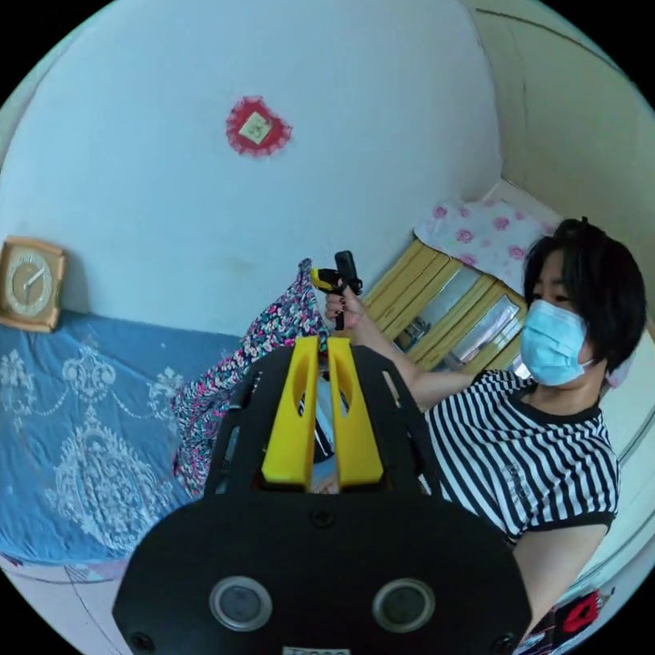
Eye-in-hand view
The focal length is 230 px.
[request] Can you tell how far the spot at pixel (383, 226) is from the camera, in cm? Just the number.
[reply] 191.3
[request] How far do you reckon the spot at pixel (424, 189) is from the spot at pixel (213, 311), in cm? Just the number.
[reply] 214.2
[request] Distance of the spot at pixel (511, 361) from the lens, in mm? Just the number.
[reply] 1597
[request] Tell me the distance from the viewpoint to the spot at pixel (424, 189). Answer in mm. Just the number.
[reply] 1818
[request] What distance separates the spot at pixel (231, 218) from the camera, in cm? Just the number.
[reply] 116.5
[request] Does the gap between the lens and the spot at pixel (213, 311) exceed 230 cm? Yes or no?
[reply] No.
